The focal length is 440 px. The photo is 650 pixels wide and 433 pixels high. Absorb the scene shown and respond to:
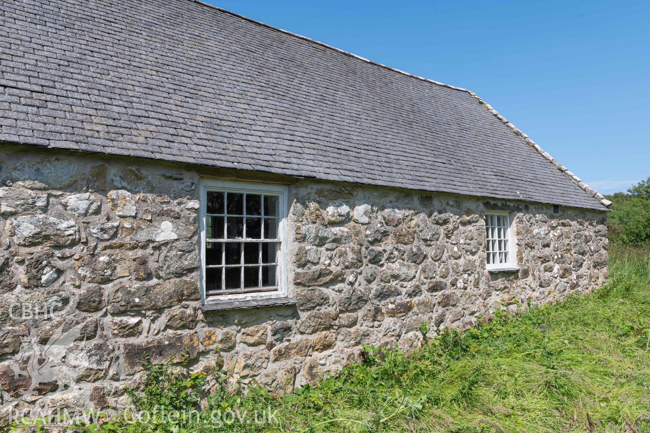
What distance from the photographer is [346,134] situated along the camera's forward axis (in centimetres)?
712

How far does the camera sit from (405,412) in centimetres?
457

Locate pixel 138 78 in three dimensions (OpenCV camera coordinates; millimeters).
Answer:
(-2327, -1720, 5461)

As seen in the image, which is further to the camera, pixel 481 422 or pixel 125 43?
pixel 125 43

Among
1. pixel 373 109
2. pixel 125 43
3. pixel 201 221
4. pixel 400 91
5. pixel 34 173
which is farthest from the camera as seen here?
pixel 400 91

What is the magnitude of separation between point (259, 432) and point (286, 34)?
828cm

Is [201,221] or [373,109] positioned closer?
[201,221]

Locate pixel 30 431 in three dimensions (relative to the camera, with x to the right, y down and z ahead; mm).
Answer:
(-2495, 1822, 3723)

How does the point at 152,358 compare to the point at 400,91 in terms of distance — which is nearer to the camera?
the point at 152,358

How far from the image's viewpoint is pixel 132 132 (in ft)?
15.0

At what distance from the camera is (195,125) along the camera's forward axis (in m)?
5.20

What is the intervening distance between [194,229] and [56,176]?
1367mm

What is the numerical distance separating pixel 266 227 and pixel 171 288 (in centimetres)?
146

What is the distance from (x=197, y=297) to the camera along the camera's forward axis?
4.66 meters

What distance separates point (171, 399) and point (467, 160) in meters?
6.94

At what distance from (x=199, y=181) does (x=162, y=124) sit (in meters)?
0.78

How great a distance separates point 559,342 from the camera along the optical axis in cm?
661

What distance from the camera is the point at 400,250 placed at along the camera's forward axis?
6.55 metres

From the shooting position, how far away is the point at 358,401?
4977 millimetres

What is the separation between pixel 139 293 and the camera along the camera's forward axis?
4.33 meters

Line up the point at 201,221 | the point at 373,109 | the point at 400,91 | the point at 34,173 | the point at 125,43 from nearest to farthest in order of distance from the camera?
the point at 34,173
the point at 201,221
the point at 125,43
the point at 373,109
the point at 400,91

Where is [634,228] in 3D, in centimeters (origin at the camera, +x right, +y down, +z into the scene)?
(1518, 57, 2153)

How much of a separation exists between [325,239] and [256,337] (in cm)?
152
